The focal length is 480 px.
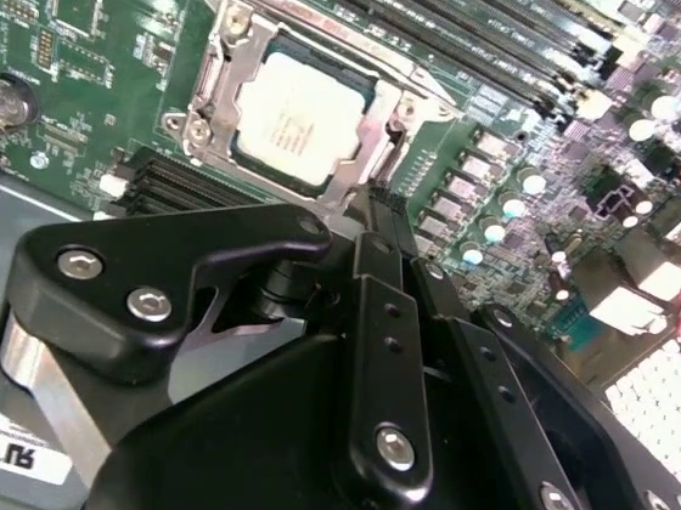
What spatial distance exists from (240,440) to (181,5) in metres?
0.162

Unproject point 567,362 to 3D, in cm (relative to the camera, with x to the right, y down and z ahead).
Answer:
(10.9, 5.2, 23.1)

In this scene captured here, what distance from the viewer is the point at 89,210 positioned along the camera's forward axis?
0.229 m

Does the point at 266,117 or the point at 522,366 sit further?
the point at 266,117

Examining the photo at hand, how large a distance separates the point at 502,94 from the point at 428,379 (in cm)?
12.1

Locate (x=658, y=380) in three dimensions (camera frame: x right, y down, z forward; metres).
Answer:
(0.121, 0.048, 0.184)

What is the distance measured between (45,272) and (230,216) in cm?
4.1

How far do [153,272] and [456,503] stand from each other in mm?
59

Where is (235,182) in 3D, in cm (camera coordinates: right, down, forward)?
(-4.6, -3.2, 21.0)

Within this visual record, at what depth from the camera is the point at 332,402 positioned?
0.077m

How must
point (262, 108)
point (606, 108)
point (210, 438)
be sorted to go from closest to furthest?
point (210, 438) → point (606, 108) → point (262, 108)

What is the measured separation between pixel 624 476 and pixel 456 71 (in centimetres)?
13.6

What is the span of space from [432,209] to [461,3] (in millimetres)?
80

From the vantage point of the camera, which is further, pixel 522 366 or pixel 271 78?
pixel 271 78

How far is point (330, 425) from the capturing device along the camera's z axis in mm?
72

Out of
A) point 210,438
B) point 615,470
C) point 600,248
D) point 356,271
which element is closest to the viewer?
point 210,438

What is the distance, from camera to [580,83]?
161mm

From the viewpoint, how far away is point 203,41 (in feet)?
0.578

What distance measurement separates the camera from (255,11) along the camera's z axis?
164 mm

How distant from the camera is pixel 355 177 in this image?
19.3 centimetres

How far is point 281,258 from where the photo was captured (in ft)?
0.349

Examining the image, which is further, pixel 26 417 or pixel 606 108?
pixel 606 108

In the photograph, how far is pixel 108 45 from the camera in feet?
0.594
